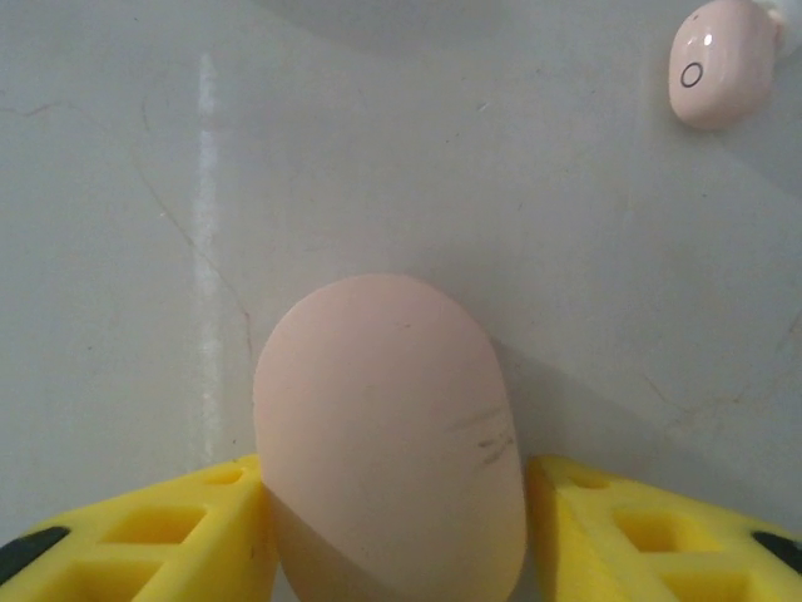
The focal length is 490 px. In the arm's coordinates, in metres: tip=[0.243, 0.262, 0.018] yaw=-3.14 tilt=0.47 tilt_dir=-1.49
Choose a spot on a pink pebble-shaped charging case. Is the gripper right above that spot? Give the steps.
Pink pebble-shaped charging case: pixel (389, 439)
Going straight down, the gripper lands at: (405, 477)
Gap right in the picture ≈ -0.001 m
Gap up in the picture ≈ 0.014 m
Picture right, in the arm's axes = (cos(yaw), sin(yaw)) = (cos(-3.14), sin(-3.14)) = (-1.000, -0.002)
Picture up, in the arm's axes = (-sin(yaw), cos(yaw)) = (0.002, -1.000)
Move = gap right · picture right + gap up · picture up = -0.001 · (-1.000, -0.002) + 0.014 · (0.002, -1.000) = (0.001, -0.014) m
Goal = tip + move = (0.243, 0.262) + (0.001, -0.014) = (0.244, 0.248) m
Distance to move = √(0.001² + (-0.014)²) = 0.014 m
Lined up (within 0.02 m)? 0.014 < 0.02, so yes
